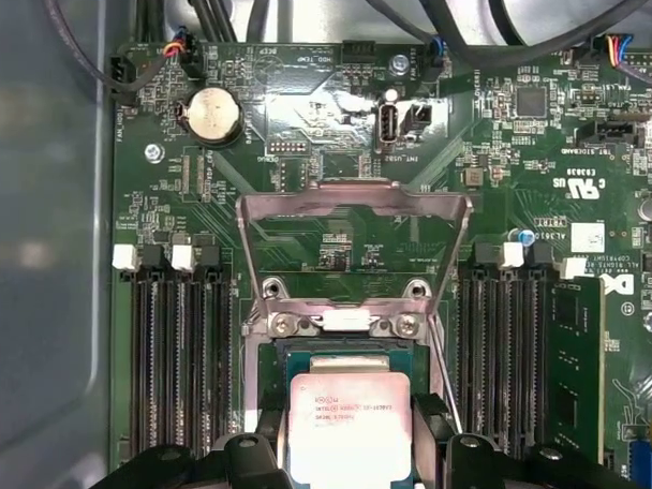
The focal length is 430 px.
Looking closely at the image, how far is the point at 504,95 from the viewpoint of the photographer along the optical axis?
16.7 centimetres

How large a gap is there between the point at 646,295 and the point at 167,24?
229 mm

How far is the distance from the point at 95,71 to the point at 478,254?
0.145 metres

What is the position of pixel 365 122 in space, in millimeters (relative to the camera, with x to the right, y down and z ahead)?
(15, -48, 167)

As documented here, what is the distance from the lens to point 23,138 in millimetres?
122

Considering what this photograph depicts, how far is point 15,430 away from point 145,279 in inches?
2.36

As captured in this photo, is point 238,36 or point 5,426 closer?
point 5,426

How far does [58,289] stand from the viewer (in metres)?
0.139

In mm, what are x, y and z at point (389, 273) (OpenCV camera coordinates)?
(25, 12, 166)

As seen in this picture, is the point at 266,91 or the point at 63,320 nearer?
the point at 63,320

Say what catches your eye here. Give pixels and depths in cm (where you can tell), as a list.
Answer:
- motherboard (307,113): 16.7 cm
- cpu (349,428): 14.1 cm
- load plate (354,194)

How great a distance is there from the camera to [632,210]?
166 millimetres

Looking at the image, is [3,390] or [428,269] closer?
[3,390]

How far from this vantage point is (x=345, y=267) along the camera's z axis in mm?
166

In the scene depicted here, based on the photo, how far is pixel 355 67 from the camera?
0.550ft

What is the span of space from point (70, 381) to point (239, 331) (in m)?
0.060

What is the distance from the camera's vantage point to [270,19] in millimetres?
183

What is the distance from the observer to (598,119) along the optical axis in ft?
0.548
